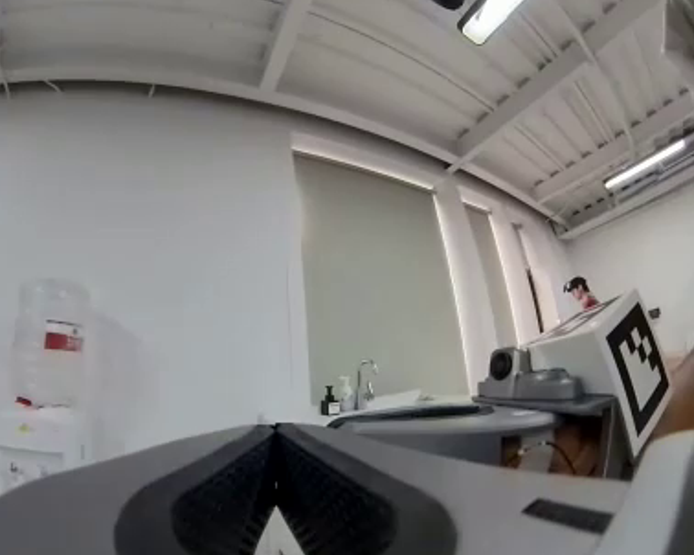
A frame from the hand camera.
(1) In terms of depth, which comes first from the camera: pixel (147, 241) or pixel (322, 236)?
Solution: pixel (147, 241)
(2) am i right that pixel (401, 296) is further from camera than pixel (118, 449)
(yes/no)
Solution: Yes
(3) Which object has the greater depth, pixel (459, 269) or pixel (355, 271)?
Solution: pixel (459, 269)
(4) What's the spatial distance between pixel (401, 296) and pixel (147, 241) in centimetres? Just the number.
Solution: 164
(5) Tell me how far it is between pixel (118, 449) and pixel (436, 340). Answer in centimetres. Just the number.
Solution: 207
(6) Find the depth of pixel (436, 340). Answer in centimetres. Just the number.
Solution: 209
